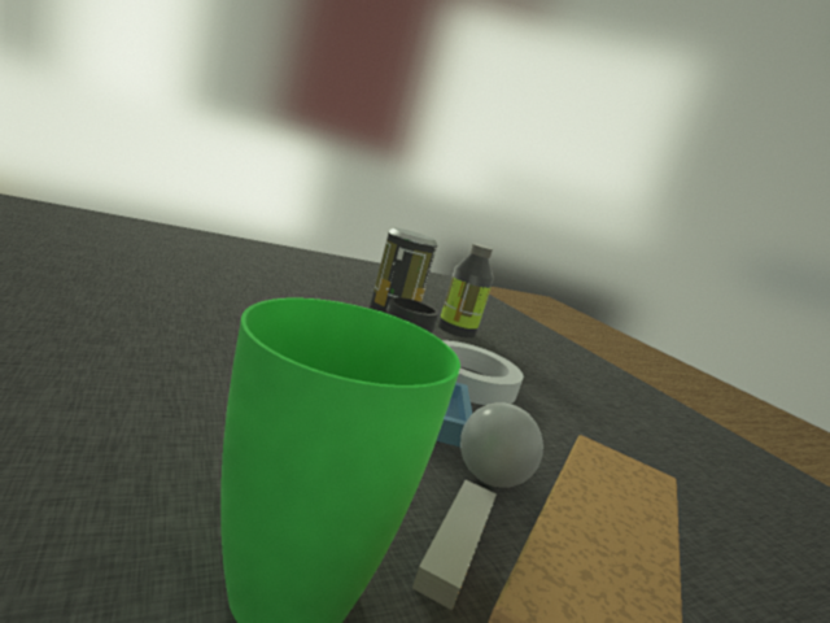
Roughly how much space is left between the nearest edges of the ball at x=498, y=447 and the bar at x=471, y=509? 1 centimetre
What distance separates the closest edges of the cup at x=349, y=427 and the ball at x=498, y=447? 10 centimetres
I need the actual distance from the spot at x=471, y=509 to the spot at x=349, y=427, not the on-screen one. 16 centimetres
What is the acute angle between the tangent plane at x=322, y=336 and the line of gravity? 1°
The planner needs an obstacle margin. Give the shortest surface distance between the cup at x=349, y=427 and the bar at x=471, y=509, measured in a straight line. 3 centimetres
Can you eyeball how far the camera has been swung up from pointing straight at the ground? 76°
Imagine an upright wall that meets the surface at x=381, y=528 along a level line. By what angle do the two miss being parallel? 7°
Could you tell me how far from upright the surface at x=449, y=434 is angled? 0°
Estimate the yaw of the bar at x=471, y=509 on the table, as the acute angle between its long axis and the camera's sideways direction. 69°
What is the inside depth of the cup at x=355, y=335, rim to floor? 12 centimetres
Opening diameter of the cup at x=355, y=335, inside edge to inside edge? 8 centimetres
